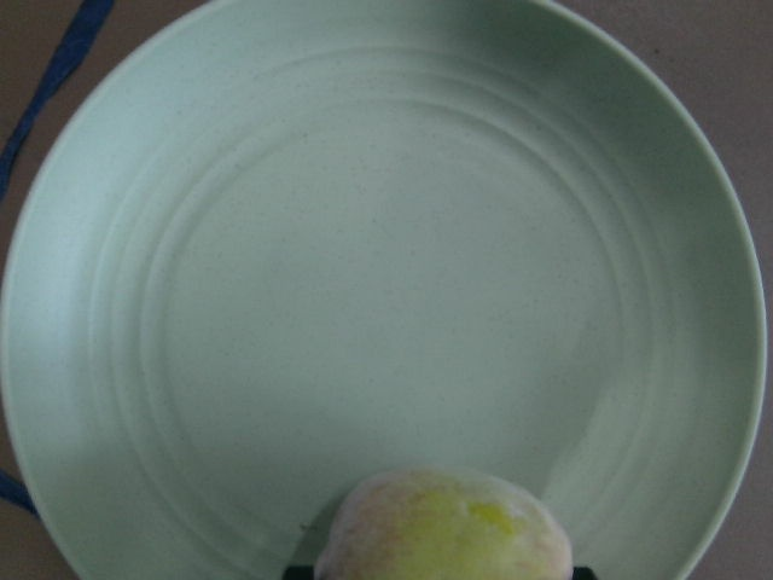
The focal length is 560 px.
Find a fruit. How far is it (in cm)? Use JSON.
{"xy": [419, 522], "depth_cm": 13.5}
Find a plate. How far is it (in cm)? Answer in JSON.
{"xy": [336, 241], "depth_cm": 18.6}
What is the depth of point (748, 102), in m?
0.19
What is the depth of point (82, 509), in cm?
17.1
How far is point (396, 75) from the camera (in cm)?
18.2
